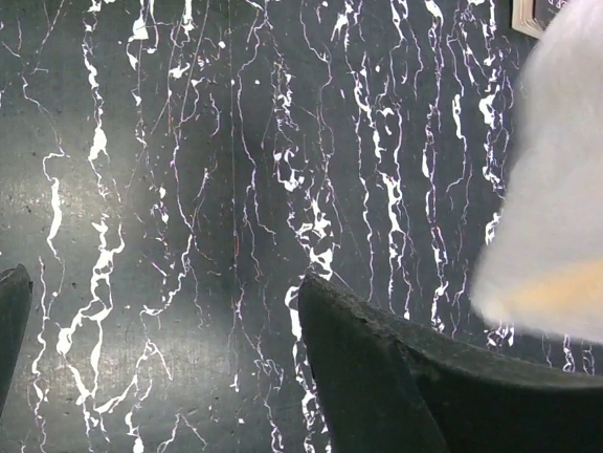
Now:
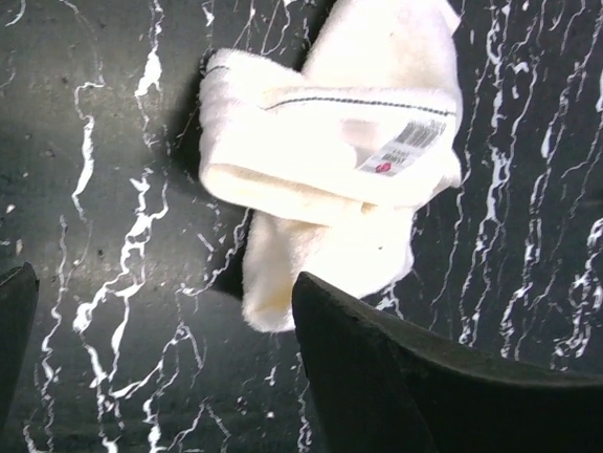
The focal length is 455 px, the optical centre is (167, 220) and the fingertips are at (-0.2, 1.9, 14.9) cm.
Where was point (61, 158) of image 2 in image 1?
[35, 212]
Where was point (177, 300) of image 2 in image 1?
[142, 320]
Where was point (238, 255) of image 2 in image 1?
[188, 277]
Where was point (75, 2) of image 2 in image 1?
[38, 98]
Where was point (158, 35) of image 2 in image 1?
[101, 115]
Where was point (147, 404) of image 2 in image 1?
[128, 417]
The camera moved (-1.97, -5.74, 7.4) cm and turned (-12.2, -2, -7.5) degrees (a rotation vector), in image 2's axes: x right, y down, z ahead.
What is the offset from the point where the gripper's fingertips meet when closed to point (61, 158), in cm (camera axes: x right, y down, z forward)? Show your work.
Match in image 1: (35, 212)
Lens distortion: small
Without the rotation = (35, 212) rotated by (12.2, 2, 7.5) degrees = (57, 97)
Disparity in y = 97 - 158 = -61 px
Pixels from centre = 97 - 220 = -123 px
Depth = (focal length · move down - pixels from centre · move ahead) / disparity = (455 · (-5.74) - (-123) · 7.4) / (-61) = (-2611.7 - (-910.2)) / (-61) = -1701.5 / (-61) = 27.9 cm
Right of the camera = (x - centre x) · depth / focal length = (61 - 167) · 27.9 / 455 = -6.5 cm
Down from the camera = (y - centre y) · depth / focal length = (158 - 220) · 27.9 / 455 = -3.8 cm
From the fingertips = (right, down, depth) - fingertips = (-6.5, -3.8, 27.9) - (-0.2, 1.9, 14.9) = (-6.3, -5.7, 13.0) cm
Between the fingers? no
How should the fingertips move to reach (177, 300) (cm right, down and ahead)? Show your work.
Match in image 1: (142, 320)
Lens distortion: small
Without the rotation = (142, 320) rotated by (12.2, 2, 7.5) degrees = (152, 219)
Disparity in y = 219 - 300 = -81 px
Pixels from centre = 219 - 220 = -1 px
Depth = (focal length · move down - pixels from centre · move ahead) / disparity = (455 · (-5.74) - (-1) · 7.4) / (-81) = (-2611.7 - (-7.4)) / (-81) = -2604.3 / (-81) = 32.2 cm
Right of the camera = (x - centre x) · depth / focal length = (177 - 167) · 32.2 / 455 = 0.7 cm
Down from the camera = (y - centre y) · depth / focal length = (300 - 220) · 32.2 / 455 = 5.7 cm
From the fingertips = (right, down, depth) - fingertips = (0.7, 5.7, 32.2) - (-0.2, 1.9, 14.9) = (0.9, 3.8, 17.3) cm
Between the fingers? no
